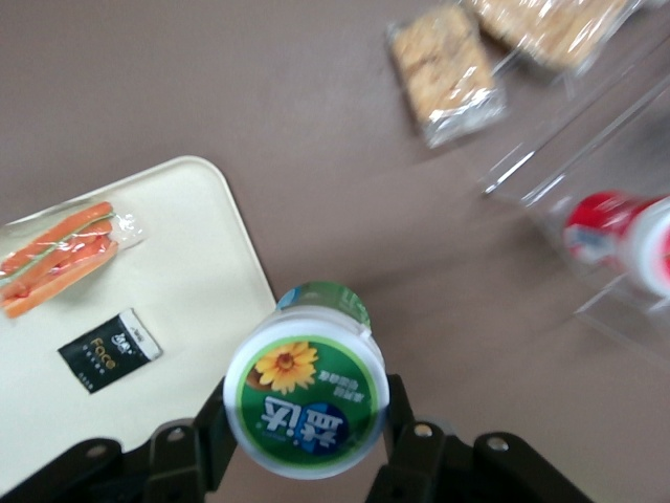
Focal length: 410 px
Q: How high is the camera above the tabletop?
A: The camera is at 37.9 cm.
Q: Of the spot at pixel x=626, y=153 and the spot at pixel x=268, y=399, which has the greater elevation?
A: The spot at pixel x=268, y=399 is higher.
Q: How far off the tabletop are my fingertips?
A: I'd estimate 23.7 cm.
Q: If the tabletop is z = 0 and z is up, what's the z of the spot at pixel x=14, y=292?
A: It's 9.6 cm up.
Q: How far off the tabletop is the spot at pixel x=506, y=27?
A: It's 3.0 cm up.
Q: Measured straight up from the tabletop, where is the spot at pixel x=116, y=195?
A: It's 0.0 cm up.
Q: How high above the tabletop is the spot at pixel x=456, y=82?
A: Its height is 5.0 cm.
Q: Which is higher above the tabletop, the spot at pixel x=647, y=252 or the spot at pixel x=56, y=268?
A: The spot at pixel x=647, y=252 is higher.
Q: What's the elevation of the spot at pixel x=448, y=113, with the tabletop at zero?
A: Its height is 5.3 cm.
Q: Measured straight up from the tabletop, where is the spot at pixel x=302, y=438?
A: Its height is 26.6 cm.
